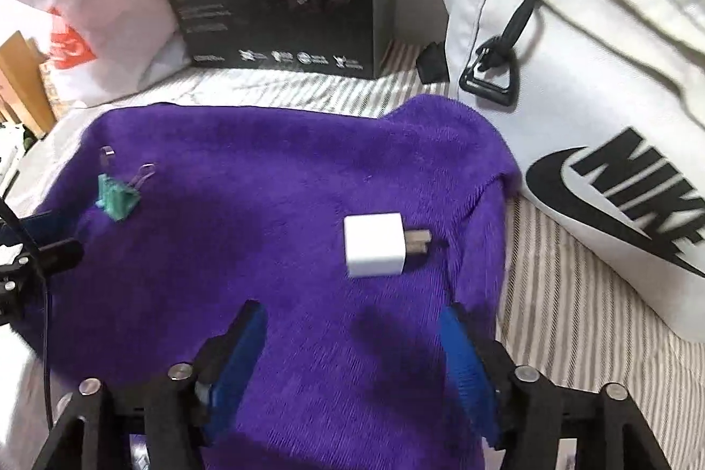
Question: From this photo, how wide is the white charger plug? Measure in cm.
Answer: 3.1 centimetres

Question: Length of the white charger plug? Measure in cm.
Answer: 4.4 centimetres

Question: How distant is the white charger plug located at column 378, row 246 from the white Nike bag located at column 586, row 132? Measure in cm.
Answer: 12.1 centimetres

